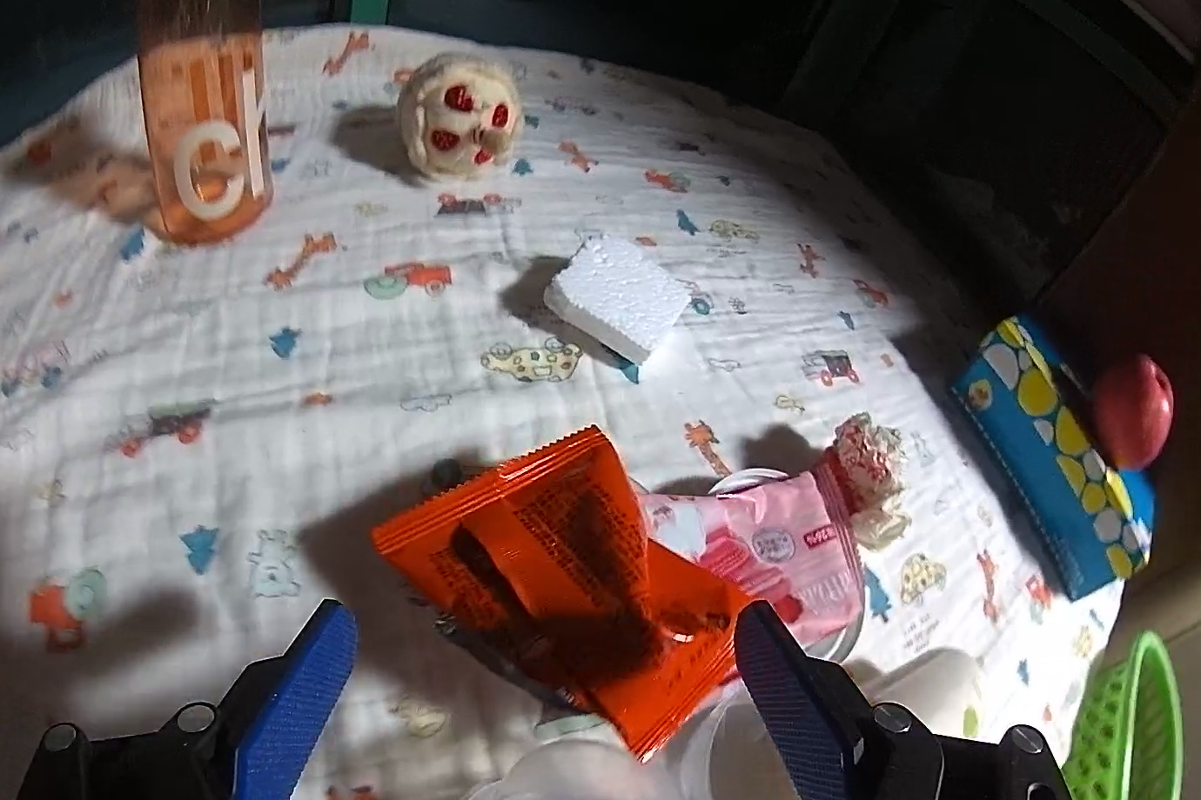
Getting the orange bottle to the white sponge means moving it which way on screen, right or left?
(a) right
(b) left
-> (a)
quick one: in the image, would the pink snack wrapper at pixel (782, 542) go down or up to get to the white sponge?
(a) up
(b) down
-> (a)
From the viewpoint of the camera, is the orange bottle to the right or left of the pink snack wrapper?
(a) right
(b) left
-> (b)
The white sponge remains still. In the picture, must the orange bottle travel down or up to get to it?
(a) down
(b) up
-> (a)
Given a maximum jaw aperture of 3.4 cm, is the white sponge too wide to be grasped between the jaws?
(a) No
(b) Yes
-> (b)
